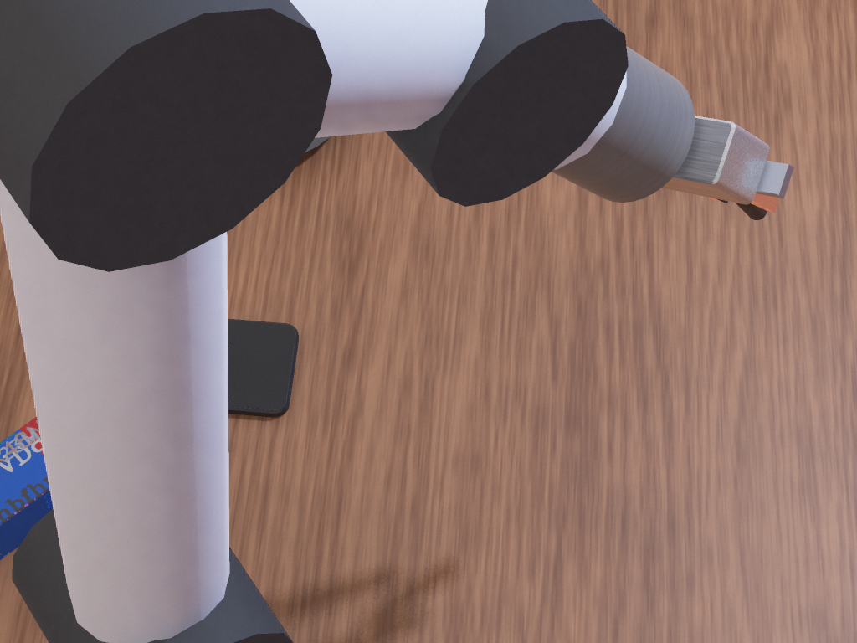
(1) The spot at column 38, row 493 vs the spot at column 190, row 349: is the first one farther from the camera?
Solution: Yes.
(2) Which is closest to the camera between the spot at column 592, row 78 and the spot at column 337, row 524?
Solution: The spot at column 592, row 78.
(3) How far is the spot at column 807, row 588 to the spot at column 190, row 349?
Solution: 57.0 cm.
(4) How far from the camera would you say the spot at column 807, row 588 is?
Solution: 102.6 cm.
